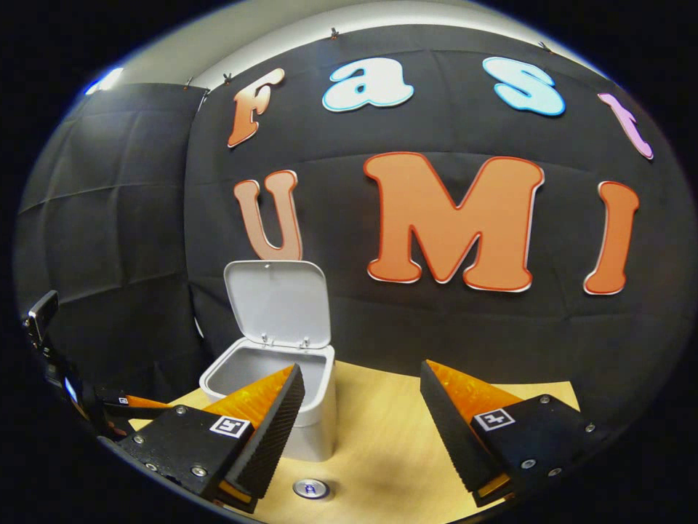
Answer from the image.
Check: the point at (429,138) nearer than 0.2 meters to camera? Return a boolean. false
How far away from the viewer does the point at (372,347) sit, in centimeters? I'd estimate 59 centimeters.
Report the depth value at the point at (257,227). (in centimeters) About 66 centimeters from the camera.
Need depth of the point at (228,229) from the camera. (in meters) Its depth is about 0.72 meters.
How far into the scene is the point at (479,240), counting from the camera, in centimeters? Estimated at 40 centimeters.
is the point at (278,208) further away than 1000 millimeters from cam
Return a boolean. false
